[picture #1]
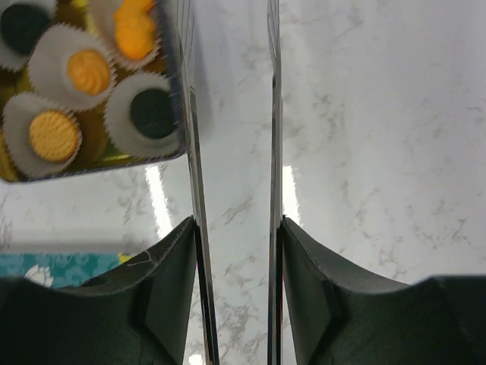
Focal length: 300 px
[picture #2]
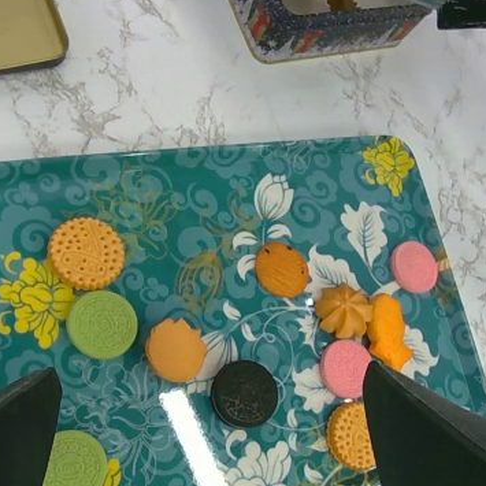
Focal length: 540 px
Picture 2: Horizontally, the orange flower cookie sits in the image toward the right.
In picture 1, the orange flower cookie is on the left.
